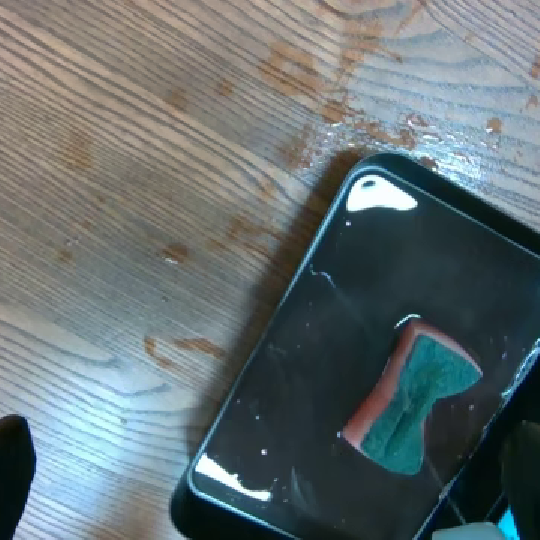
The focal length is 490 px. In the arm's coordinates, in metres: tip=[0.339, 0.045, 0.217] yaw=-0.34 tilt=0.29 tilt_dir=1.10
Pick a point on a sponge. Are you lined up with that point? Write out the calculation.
Sponge: at (434, 369)
Where the gripper would land: (255, 263)
Offset right in the image ~ 0.121 m
Offset up in the image ~ -0.071 m
Image right, in the arm's axes = (cos(yaw), sin(yaw)) = (cos(-0.34), sin(-0.34)) = (0.943, -0.333)
Image up, in the arm's axes = (-sin(yaw), cos(yaw)) = (0.333, 0.943)
Move = offset right * image right + offset up * image up = 0.121 * (0.943, -0.333) + (-0.071) * (0.333, 0.943) = (0.090, -0.107) m
New position = tip + move = (0.339, 0.045) + (0.090, -0.107) = (0.429, -0.062) m
Distance to move = sqrt(0.090**2 + (-0.107)**2) = 0.140 m
Lined up (within 0.02 m)? 0.140 >= 0.02, so no
